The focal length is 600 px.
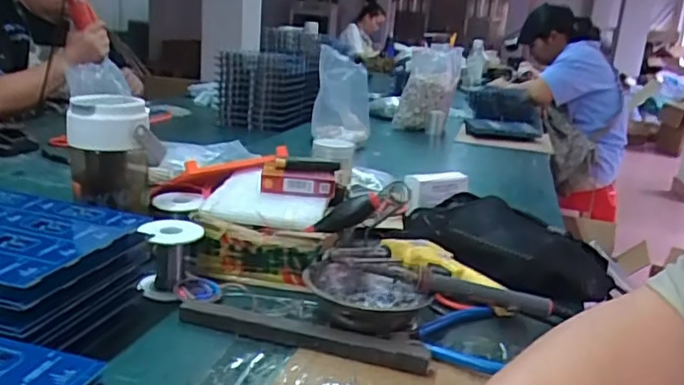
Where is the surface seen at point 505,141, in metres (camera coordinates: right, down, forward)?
(0.426, -0.134, 1.554)

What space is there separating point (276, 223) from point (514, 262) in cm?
26.5

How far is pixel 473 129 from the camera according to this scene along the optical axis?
5.230 feet

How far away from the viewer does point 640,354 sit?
12.17 inches

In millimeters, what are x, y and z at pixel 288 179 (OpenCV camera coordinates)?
(-63, -15, 694)

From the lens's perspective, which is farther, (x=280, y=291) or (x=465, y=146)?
(x=465, y=146)

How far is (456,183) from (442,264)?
27.9 cm

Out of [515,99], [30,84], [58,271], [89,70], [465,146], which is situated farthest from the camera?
[515,99]

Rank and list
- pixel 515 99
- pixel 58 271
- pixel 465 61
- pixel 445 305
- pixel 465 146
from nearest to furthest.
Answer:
pixel 58 271 → pixel 445 305 → pixel 465 146 → pixel 515 99 → pixel 465 61

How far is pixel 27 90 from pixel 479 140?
3.546 ft

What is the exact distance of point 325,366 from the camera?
0.500m

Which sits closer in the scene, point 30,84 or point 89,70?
point 89,70

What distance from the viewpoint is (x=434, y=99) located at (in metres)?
1.563

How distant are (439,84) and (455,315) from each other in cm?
104.9

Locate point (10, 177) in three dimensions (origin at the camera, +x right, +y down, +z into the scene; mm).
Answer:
(-527, -24, 945)

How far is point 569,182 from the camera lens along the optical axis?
208.9cm

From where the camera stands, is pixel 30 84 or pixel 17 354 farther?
pixel 30 84

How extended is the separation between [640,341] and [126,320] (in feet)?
1.419

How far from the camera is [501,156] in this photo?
1.452m

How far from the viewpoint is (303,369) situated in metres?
0.497

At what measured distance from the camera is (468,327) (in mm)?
590

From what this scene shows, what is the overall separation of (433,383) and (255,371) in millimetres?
149

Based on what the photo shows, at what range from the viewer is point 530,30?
2.042 meters
